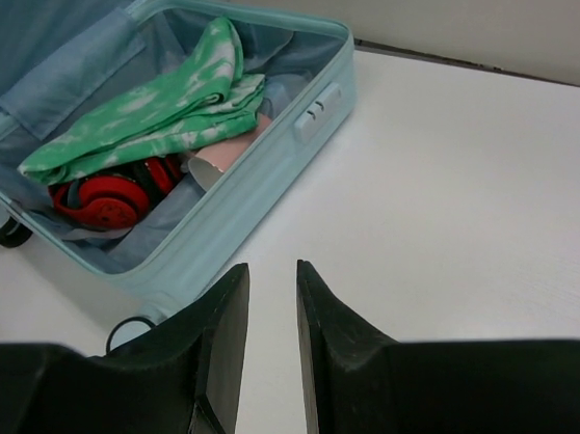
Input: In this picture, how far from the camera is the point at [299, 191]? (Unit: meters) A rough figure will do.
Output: 0.53
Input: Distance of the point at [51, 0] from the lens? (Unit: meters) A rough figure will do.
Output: 0.61
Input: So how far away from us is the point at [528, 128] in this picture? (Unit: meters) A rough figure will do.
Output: 0.50
